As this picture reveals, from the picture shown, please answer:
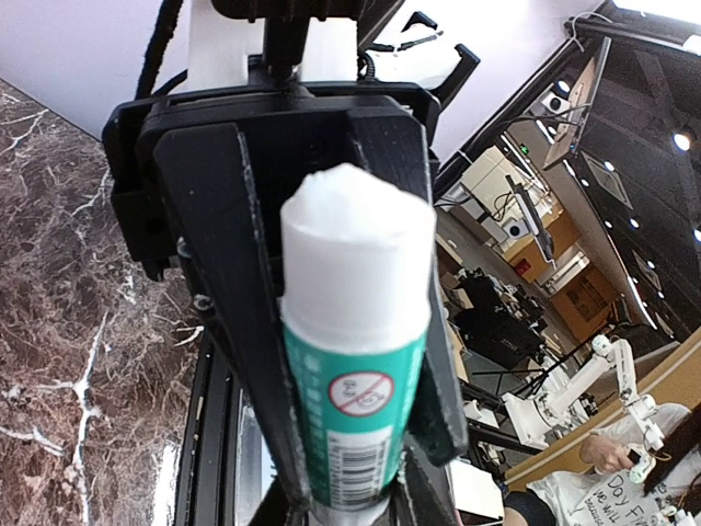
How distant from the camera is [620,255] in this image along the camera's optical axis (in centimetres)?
484.3

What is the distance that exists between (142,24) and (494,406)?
110.4cm

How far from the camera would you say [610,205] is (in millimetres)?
4612

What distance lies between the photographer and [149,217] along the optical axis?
10.3cm

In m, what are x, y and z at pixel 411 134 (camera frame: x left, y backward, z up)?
(-0.017, -0.088, 0.032)

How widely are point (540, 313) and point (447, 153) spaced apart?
133.36 inches

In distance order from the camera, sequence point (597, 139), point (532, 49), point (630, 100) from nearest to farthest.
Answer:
point (532, 49) < point (630, 100) < point (597, 139)

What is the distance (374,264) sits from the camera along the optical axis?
0.046 m

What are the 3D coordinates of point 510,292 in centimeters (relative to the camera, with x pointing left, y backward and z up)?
(-177.6, -366.7, -28.7)

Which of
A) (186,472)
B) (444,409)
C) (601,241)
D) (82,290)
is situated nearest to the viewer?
(444,409)

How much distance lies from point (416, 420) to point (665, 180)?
4698 mm

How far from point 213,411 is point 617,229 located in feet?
20.583

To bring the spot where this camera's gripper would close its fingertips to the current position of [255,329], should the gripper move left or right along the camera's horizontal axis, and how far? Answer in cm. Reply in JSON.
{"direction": "left", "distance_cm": 1.7}

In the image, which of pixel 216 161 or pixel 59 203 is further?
pixel 59 203

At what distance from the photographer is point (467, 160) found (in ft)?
2.198

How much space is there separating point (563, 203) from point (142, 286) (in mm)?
5563

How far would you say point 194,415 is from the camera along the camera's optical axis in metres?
0.348

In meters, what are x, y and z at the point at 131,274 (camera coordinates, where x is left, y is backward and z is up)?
(0.258, -0.415, -0.012)

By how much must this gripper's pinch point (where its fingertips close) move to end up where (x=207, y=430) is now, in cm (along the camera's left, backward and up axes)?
(14.1, -25.4, -11.7)

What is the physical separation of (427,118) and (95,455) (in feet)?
1.127

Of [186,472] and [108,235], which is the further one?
[108,235]

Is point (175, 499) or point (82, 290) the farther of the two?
point (82, 290)

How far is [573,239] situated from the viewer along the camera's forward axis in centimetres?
455.5

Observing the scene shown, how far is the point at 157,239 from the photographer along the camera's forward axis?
0.107 metres

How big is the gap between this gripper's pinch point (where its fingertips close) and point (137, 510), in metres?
0.272

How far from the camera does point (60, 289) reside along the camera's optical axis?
324 millimetres

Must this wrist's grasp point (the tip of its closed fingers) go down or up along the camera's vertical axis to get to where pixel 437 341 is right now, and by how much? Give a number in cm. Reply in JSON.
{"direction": "up", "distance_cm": 4.0}
